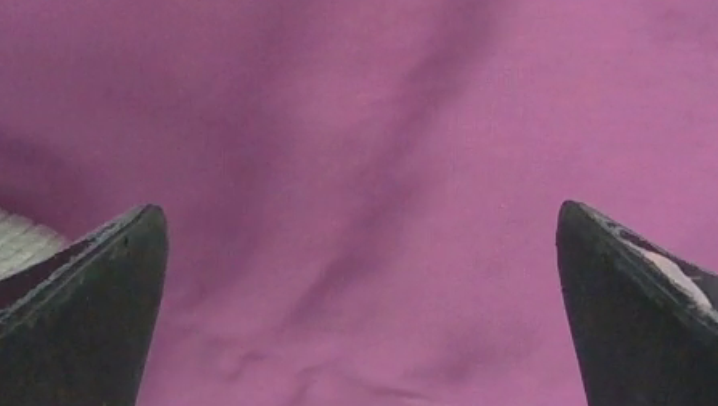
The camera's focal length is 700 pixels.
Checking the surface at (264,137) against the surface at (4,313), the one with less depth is the surface at (4,313).
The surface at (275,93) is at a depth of 242 millimetres.
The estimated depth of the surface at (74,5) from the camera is 230 millimetres.
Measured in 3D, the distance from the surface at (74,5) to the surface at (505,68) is 150 millimetres.
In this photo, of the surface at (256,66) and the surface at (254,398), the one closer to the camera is the surface at (256,66).
